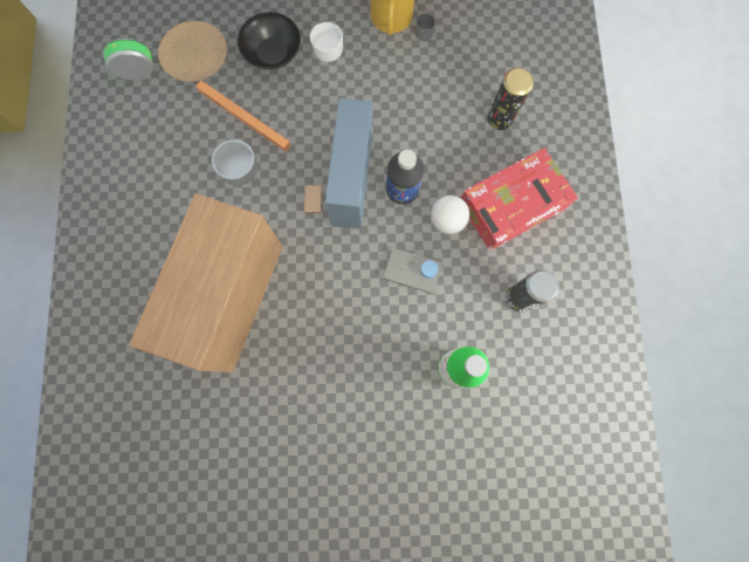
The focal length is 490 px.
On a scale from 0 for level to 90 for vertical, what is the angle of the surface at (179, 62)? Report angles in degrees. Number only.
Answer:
1
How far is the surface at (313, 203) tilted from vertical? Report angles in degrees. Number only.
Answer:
90
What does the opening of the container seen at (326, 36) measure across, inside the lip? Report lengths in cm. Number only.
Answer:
6.1
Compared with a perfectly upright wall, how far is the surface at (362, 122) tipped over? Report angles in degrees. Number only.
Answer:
89
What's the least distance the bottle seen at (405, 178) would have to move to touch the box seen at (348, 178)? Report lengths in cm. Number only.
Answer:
3.8
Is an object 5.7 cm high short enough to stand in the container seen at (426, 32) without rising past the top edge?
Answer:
no
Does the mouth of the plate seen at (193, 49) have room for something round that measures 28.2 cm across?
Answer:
no
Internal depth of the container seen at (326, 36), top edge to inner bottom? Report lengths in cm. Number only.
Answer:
3.3
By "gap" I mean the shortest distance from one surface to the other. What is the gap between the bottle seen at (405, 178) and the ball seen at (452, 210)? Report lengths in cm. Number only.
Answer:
3.9
